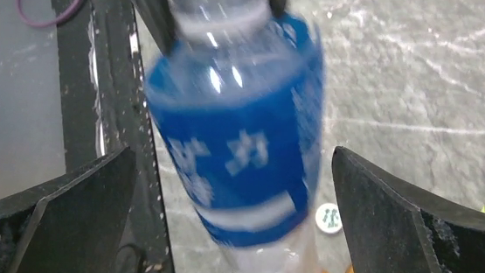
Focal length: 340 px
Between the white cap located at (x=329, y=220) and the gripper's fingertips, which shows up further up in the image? the gripper's fingertips
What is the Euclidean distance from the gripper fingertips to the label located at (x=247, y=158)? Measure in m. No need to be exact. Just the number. 0.05
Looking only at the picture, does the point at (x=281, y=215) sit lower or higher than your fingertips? lower
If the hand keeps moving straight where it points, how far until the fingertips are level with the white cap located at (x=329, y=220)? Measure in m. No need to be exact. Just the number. 0.06
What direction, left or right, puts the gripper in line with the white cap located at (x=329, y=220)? right
